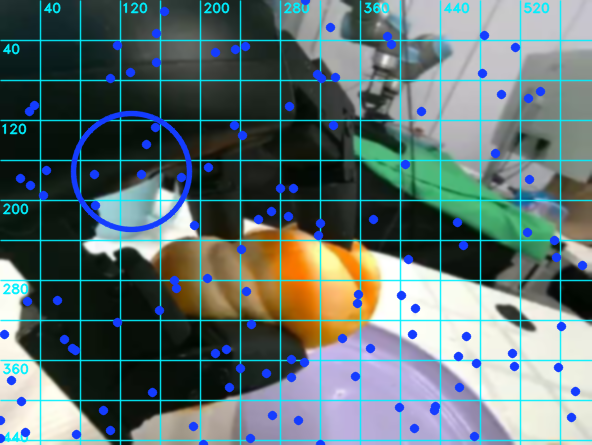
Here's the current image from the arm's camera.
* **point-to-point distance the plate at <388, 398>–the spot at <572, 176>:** 1.048 m
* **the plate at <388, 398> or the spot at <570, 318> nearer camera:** the plate at <388, 398>
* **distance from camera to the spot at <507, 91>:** 1.863 m
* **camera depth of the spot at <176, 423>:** 0.210 m
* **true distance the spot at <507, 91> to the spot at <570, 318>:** 1.618 m
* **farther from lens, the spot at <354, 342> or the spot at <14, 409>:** the spot at <354, 342>
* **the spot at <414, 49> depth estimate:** 1.157 m
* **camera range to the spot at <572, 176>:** 1.016 m
